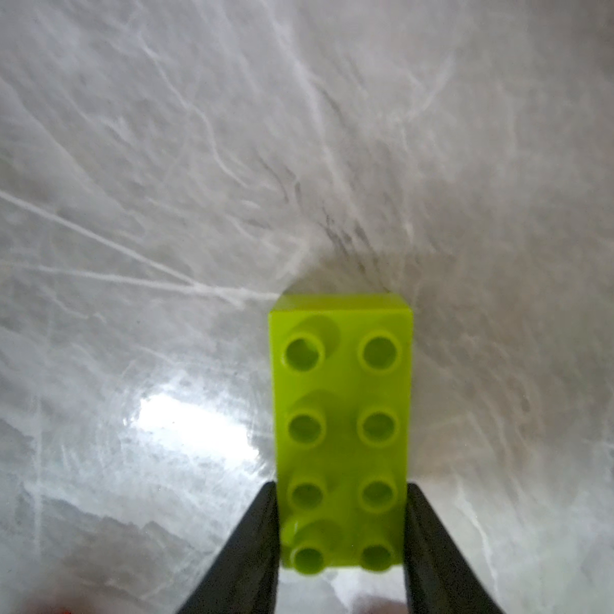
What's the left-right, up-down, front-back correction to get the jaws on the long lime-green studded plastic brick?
left 0.1 cm, up 4.8 cm, forward 0.1 cm
